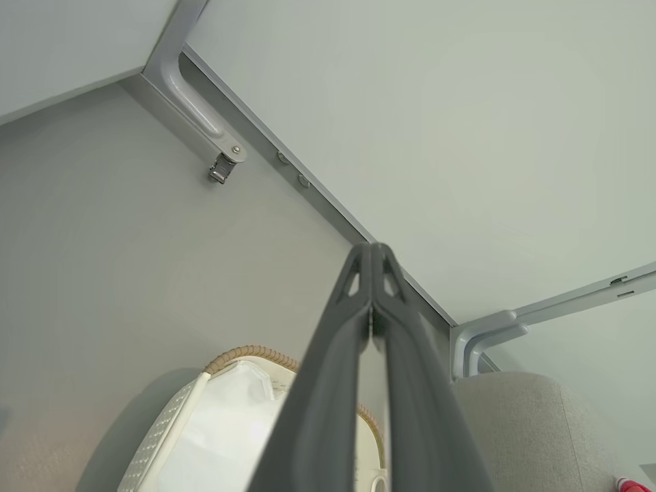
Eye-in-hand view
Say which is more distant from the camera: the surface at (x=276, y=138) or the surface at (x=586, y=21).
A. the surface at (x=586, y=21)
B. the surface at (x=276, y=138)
B

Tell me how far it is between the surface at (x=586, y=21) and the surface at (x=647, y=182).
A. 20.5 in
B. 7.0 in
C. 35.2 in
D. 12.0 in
D

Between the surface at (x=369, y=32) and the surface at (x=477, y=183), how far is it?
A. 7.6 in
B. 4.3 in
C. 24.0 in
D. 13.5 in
D

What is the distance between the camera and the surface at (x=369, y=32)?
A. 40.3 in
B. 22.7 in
B

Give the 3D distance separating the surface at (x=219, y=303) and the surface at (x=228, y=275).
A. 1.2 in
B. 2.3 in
B

